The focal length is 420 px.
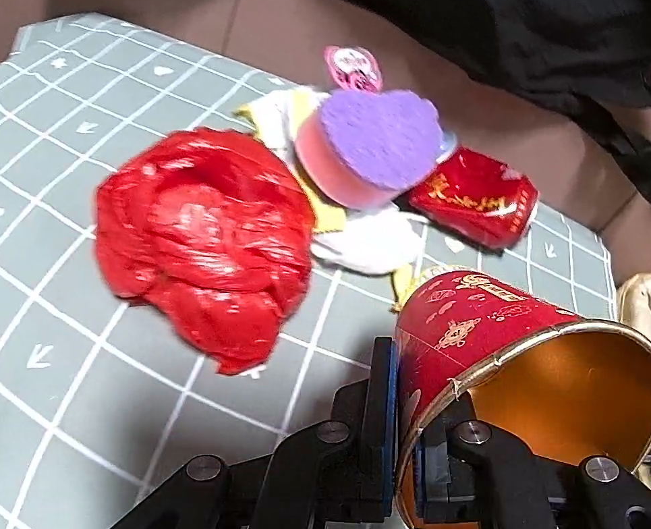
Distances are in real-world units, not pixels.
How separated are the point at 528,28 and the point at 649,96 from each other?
0.430 ft

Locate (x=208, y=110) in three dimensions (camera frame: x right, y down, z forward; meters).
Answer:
(-0.096, -0.119, 0.303)

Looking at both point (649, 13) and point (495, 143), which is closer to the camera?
point (649, 13)

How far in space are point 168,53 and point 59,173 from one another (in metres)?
0.179

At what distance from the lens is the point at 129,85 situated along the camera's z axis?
29.4 cm

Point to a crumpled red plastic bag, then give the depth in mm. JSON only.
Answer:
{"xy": [202, 237], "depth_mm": 164}

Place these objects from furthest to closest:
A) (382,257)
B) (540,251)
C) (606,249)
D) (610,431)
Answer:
(606,249)
(540,251)
(382,257)
(610,431)

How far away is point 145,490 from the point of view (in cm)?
14.4

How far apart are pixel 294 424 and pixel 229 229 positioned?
9.3cm

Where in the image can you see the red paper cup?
[506, 357]

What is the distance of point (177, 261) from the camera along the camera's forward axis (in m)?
0.162

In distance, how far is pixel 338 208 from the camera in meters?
0.237

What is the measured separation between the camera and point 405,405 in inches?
3.73

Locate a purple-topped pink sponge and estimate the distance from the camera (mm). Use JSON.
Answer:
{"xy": [372, 150], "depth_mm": 216}

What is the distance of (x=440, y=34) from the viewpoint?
0.278 m

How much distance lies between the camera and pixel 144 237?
0.533 ft

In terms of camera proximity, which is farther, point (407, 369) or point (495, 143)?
point (495, 143)

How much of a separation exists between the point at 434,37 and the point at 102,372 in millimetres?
318

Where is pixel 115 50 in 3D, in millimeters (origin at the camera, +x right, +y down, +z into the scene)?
(-207, -192, 317)

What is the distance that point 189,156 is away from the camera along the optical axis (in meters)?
0.157
